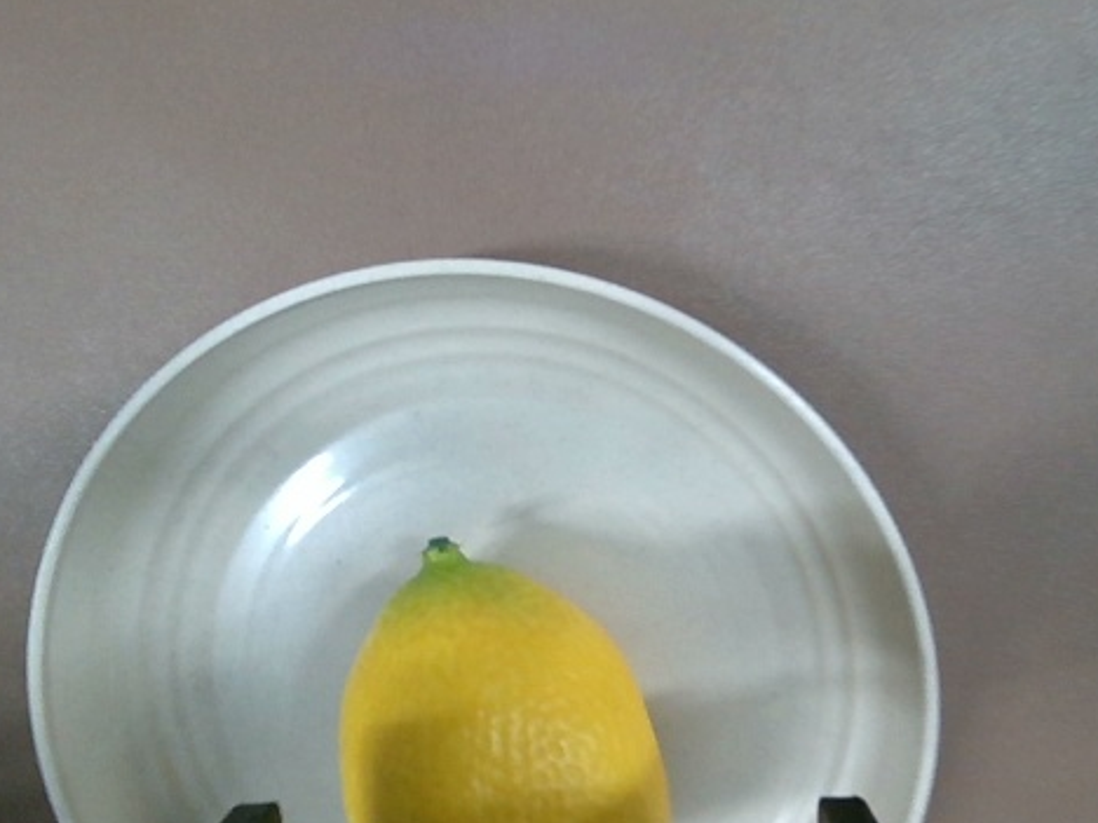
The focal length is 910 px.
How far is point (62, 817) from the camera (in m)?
0.20
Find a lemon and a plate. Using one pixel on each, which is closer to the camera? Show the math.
Lemon: at (505, 793), depth ≈ 15.8 cm
Plate: at (531, 413), depth ≈ 20.0 cm
Comparison: 15.8 < 20.0
Closer to the camera: lemon
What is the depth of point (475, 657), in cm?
16.9
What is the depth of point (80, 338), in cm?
21.3
